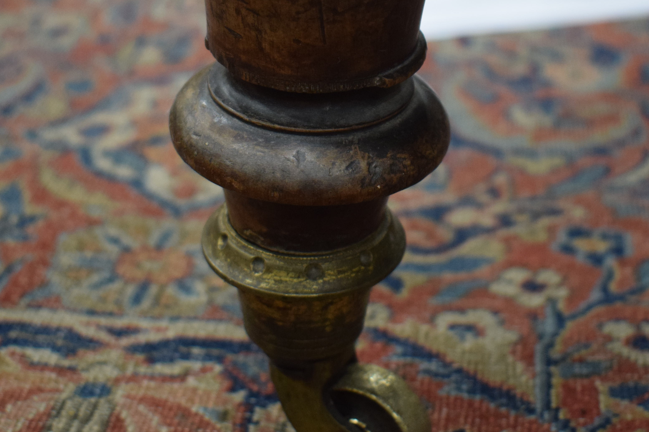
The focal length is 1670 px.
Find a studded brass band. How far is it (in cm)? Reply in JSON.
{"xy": [302, 265], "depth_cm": 46.5}
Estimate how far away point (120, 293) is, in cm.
60.7
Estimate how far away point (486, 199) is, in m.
0.678
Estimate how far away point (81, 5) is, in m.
0.853
